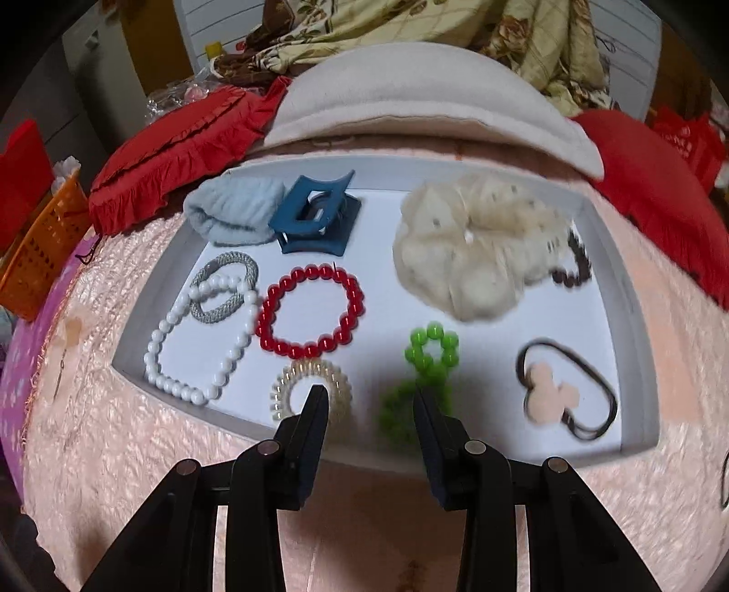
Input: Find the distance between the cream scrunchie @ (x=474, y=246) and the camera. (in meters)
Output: 0.143m
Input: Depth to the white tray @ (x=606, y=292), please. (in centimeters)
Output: 15.1cm
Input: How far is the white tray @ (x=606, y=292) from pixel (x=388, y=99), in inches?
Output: 10.3in
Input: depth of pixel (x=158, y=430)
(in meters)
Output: 0.136m
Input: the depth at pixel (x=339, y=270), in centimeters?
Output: 17.5cm
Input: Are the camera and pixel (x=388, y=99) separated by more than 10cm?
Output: yes
